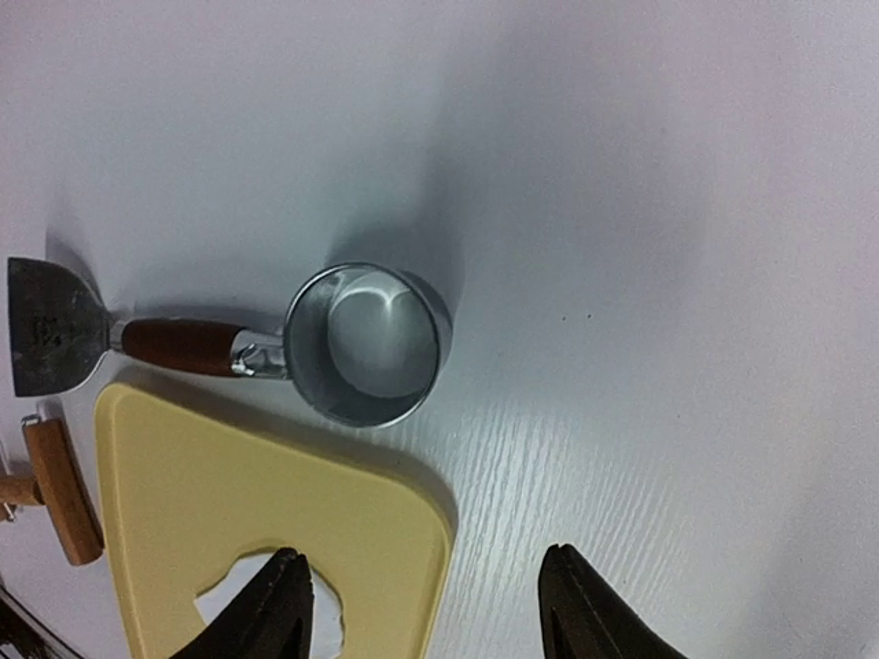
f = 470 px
the cutter at 368,343 side-to-side offset from the gripper axis:
2.8 centimetres left
distance, fingertips to the scraper at 55,330:
27.6 centimetres
TCP approach offset of the cutter at 368,343:
11.9 centimetres
